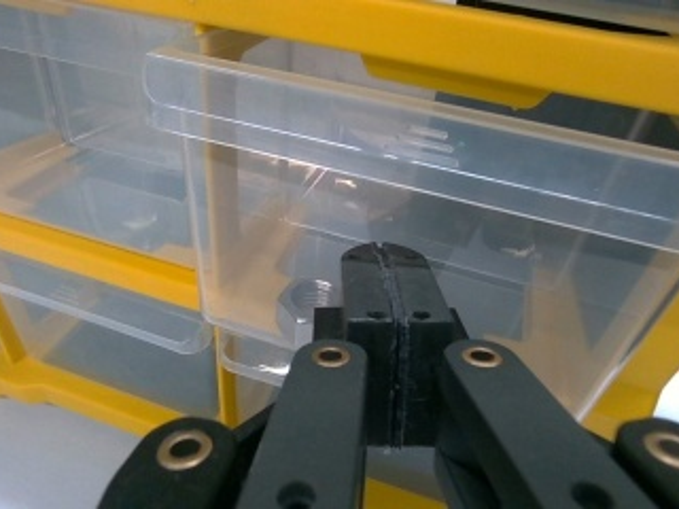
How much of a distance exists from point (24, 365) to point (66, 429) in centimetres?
3.9

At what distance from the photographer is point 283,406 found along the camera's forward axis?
0.060 meters

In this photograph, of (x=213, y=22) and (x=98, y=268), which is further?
(x=98, y=268)

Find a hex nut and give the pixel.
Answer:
[308,304]

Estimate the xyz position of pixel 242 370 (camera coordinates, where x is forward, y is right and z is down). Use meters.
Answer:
(0.160, -0.033, 0.040)

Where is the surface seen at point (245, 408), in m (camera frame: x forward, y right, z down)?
(0.204, -0.042, 0.068)

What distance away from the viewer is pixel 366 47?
0.321 ft

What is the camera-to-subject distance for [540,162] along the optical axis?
0.088 meters

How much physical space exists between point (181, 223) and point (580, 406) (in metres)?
0.127

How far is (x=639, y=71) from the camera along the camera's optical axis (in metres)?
0.086

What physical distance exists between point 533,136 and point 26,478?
257 millimetres

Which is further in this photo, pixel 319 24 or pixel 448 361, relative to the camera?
pixel 319 24

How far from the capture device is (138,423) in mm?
221

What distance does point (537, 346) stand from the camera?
11.3 centimetres

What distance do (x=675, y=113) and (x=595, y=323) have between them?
4.4cm

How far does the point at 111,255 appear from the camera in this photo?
0.540 ft

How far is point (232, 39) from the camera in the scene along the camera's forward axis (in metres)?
0.112
